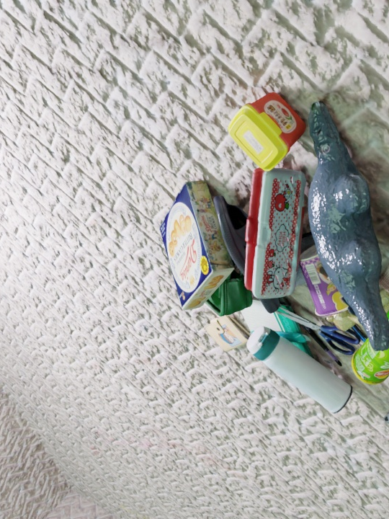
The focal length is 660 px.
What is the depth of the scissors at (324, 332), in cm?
123.0
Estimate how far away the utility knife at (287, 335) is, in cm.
131.6
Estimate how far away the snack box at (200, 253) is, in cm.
122.1
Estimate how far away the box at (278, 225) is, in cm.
102.0
